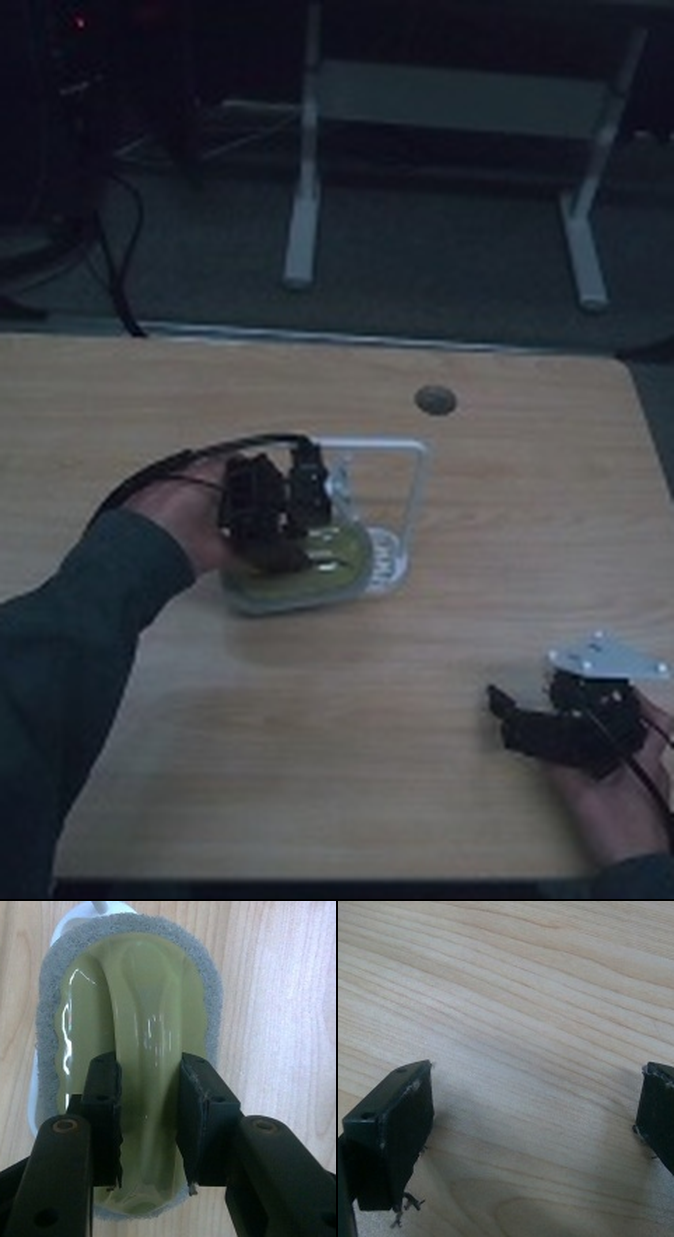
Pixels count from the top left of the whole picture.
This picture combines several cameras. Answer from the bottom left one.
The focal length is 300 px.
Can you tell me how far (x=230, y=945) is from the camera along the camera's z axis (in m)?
0.210

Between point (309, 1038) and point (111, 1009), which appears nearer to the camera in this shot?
point (111, 1009)

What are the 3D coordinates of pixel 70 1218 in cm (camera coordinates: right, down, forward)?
(-1.6, 2.4, 4.7)

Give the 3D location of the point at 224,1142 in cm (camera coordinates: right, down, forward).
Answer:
(1.4, 1.9, 8.2)

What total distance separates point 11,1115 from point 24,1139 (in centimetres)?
2.1

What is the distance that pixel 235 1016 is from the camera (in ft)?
0.691

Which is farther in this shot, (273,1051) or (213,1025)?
(273,1051)

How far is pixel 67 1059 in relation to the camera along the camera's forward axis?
0.112 m

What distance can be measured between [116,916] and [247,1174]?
0.102m

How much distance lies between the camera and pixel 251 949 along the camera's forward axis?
21.0cm

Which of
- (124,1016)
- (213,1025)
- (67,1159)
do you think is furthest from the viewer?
(213,1025)

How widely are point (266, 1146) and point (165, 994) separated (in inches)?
2.17

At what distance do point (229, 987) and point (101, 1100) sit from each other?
0.519 ft

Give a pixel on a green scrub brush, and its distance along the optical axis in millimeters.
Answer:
(137, 991), 97 millimeters

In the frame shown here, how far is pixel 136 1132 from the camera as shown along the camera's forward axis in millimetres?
96

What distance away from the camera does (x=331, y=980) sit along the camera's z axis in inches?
8.23

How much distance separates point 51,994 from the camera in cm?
11.5

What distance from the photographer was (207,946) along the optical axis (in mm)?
211
